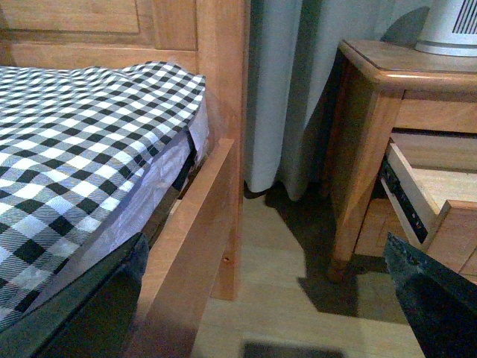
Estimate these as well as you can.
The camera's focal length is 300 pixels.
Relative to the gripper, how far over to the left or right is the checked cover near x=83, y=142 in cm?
12 centimetres left
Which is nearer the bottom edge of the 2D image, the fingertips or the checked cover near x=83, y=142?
the fingertips
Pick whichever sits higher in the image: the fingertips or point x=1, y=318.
the fingertips
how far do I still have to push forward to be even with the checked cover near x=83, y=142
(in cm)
13 centimetres
